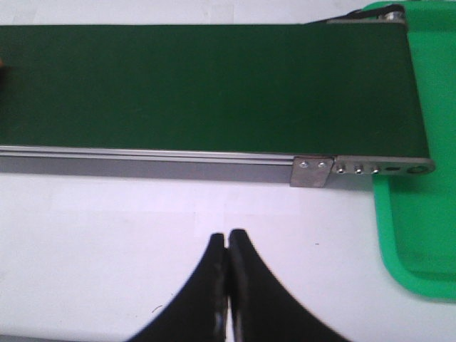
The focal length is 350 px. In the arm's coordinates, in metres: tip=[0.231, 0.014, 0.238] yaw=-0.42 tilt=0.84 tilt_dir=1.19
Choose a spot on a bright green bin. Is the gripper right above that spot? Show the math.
Bright green bin: pixel (415, 206)
Going straight down, the gripper lands at: (244, 314)
Error right in the picture ~ 0.168 m
Error up in the picture ~ 0.094 m
Picture right, in the arm's axes = (cos(yaw), sin(yaw)) = (cos(-0.42), sin(-0.42)) = (0.913, -0.408)
Picture up, in the arm's axes = (-sin(yaw), cos(yaw)) = (0.408, 0.913)
Move = error right * picture right + error up * picture up = 0.168 * (0.913, -0.408) + 0.094 * (0.408, 0.913) = (0.192, 0.017) m
New position = tip + move = (0.231, 0.014) + (0.192, 0.017) = (0.423, 0.031) m
Length of the move = sqrt(0.192**2 + 0.017**2) = 0.193 m
Lined up (within 0.02 m)? 0.193 >= 0.02, so no
